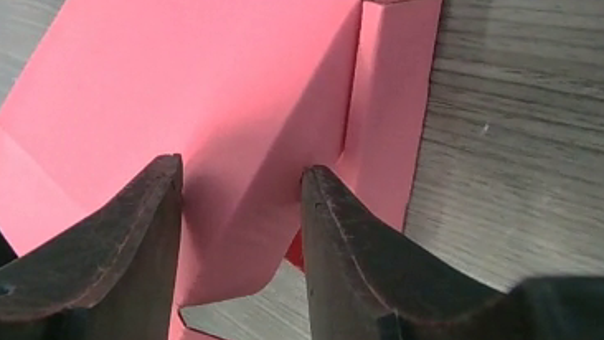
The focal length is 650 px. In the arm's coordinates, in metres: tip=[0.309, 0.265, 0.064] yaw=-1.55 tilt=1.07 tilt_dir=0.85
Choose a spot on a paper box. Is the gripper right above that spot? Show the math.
Paper box: at (258, 65)
Spot straight below the gripper: (239, 174)
Error right in the image ~ -0.004 m
Error up in the image ~ 0.024 m
Image right, in the arm's axes = (cos(yaw), sin(yaw)) = (cos(-1.55), sin(-1.55)) = (0.021, -1.000)
Image up, in the arm's axes = (-sin(yaw), cos(yaw)) = (1.000, 0.021)
Move = error right * image right + error up * image up = -0.004 * (0.021, -1.000) + 0.024 * (1.000, 0.021) = (0.024, 0.005) m
New position = tip + move = (0.309, 0.265) + (0.024, 0.005) = (0.333, 0.270) m
Distance to move = sqrt(0.024**2 + 0.005**2) = 0.025 m
Lined up (within 0.02 m)? 0.025 >= 0.02, so no
